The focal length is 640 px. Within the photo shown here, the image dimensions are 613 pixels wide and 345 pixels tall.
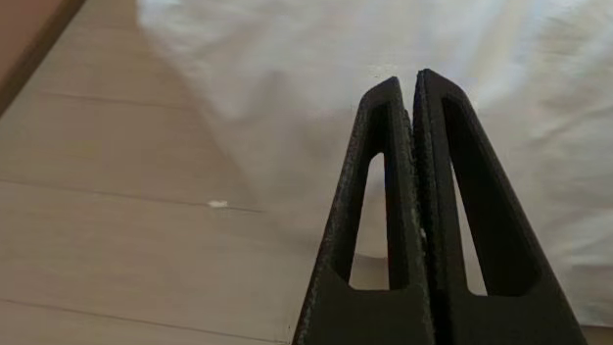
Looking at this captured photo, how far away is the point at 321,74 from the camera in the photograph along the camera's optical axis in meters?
0.528

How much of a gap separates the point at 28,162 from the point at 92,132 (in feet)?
0.370

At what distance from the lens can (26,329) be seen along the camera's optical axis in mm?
927

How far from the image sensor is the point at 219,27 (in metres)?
0.540

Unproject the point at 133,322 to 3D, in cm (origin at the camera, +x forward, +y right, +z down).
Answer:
(91.7, -23.5, 20.5)

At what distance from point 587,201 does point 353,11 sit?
0.832 feet

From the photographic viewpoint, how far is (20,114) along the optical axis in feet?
3.929

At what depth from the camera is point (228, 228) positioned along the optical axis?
0.996 metres

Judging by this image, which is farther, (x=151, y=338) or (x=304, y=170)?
(x=151, y=338)

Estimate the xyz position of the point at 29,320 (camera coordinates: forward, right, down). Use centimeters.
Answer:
(93.5, -38.2, 20.4)

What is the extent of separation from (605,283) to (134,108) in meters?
0.869

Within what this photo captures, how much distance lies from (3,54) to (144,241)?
1.603 ft

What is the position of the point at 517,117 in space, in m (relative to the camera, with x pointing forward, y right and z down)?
(0.489, 0.166, -0.044)

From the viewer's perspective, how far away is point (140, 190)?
105.8 centimetres

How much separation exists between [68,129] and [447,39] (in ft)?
2.835

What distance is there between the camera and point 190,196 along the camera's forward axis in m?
1.041

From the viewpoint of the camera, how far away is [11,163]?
1.123 metres

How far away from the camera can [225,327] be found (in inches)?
35.30

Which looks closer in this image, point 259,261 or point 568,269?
point 568,269

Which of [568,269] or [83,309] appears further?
[83,309]

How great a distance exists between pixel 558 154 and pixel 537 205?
54 millimetres
